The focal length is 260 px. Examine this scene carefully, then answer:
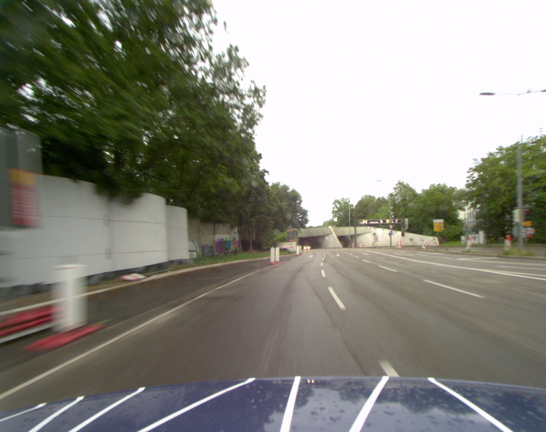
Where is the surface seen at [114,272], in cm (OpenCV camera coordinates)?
(-726, 267, 1261)

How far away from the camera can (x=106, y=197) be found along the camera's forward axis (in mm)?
12721

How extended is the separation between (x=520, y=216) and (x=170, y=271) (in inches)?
904

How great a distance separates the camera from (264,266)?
18.9m

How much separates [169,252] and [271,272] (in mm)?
7770

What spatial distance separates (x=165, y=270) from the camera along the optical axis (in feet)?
46.4

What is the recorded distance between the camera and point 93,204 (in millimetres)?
11887

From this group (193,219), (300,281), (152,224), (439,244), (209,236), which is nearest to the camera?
(300,281)

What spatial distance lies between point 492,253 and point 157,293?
2497 cm

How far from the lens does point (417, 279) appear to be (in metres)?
9.62

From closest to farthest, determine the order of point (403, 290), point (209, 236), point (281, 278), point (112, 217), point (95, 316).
point (95, 316) < point (403, 290) < point (281, 278) < point (112, 217) < point (209, 236)

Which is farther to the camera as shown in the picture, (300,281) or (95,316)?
(300,281)

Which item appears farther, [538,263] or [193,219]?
[193,219]

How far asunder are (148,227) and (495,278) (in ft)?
51.5

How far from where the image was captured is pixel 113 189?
1244cm

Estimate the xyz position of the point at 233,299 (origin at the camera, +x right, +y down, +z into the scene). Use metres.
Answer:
(-1.17, 2.56, 7.81)

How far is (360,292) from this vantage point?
25.7 feet

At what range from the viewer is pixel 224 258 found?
2396 centimetres

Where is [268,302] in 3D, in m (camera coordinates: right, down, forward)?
(-0.11, 2.48, 7.29)

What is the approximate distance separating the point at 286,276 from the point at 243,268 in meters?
4.74

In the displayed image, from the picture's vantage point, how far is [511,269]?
10.9m

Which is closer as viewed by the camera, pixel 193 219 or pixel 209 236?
pixel 193 219

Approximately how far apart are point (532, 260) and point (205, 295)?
19.0m
